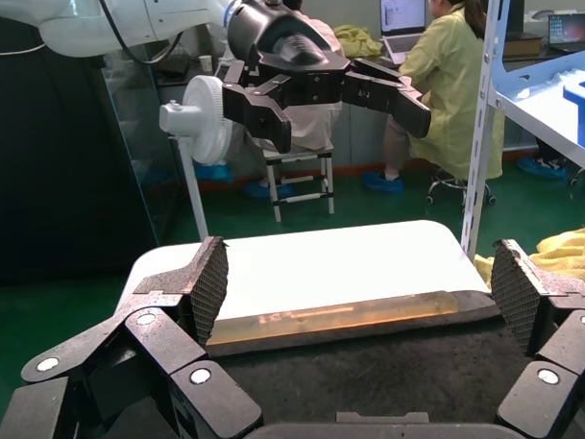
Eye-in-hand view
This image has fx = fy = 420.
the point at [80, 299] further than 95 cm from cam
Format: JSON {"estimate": true}
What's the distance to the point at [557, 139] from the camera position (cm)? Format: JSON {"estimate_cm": 44.0}
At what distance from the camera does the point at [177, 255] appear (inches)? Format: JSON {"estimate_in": 31.3}
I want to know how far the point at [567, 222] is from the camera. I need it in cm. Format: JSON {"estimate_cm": 217.6}
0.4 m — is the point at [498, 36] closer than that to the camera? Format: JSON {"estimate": false}
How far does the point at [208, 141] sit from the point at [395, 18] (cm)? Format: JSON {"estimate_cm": 156.5}
